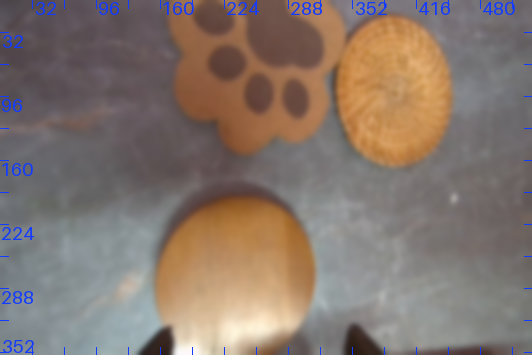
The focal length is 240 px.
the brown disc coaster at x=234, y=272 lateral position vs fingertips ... 1.5 cm to the left
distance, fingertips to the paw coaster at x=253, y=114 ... 12.6 cm
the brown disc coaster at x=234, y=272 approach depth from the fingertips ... 6.5 cm
